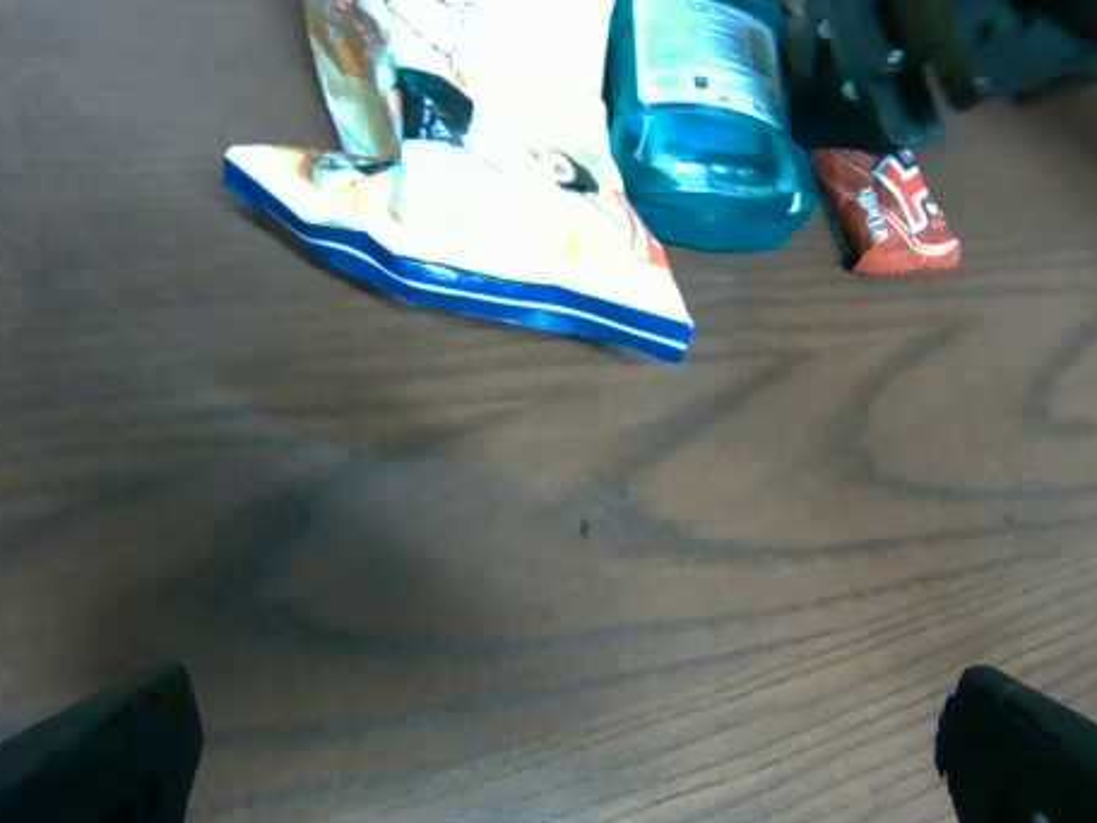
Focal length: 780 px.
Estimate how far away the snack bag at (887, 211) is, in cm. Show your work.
True span ≈ 4.9 cm
Endpoints: (867, 153), (908, 272)
Span in the image = √((908 − 867)² + (272 − 153)²) = 126 px
Distance = focal length × true span ÷ span in the image = 780 × 4.9 ÷ 126 = 30.3 cm
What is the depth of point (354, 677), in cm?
20.3
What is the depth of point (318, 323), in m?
0.237
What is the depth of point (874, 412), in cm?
29.0
